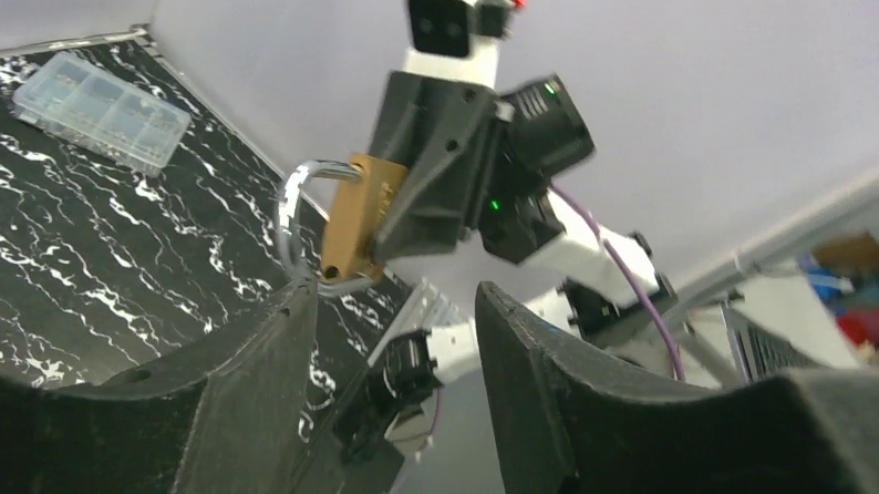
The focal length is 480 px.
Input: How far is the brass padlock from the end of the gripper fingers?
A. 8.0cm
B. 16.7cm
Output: A. 8.0cm
